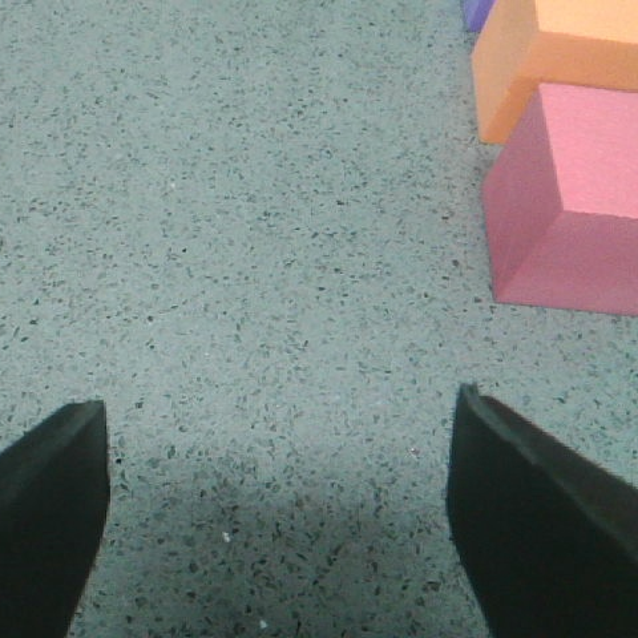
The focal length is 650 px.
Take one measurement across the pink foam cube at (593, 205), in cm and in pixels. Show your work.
Physical size ≈ 8.0 cm
Opposite edges: (583, 308), (606, 90)
Size in the image = √((606 - 583)² + (308 - 90)²) = 219 px
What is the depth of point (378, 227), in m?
0.268
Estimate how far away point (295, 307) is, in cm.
24.5
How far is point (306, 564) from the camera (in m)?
0.199
